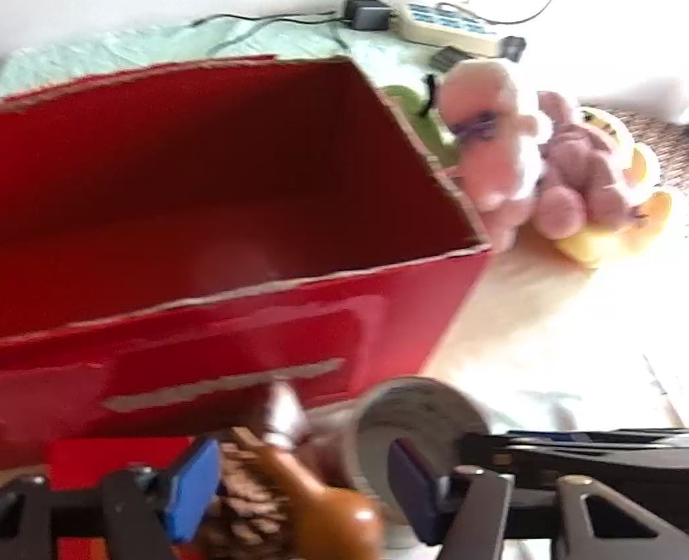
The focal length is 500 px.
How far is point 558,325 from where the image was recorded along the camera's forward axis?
38.8 cm

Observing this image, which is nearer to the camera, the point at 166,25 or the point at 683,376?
the point at 683,376

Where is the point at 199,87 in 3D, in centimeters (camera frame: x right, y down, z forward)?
(-10.0, -13.8, 32.2)

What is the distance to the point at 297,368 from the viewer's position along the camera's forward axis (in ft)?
0.83

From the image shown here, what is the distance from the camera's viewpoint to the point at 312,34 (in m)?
0.68

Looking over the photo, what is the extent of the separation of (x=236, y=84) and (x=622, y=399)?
0.38 m

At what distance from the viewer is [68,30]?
0.54m

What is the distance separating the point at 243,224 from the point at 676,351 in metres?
0.41

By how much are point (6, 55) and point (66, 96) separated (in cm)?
41.1

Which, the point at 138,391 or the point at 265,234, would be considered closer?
the point at 138,391

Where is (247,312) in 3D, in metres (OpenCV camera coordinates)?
(-0.040, 0.013, 0.205)

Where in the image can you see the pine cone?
[249,484]

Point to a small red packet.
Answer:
[109,464]

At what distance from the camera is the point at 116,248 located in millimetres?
369

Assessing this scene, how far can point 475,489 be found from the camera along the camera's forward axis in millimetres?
92

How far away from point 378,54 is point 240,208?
388 millimetres

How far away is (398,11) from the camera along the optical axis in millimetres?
691

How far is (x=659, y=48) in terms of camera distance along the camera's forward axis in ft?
2.85
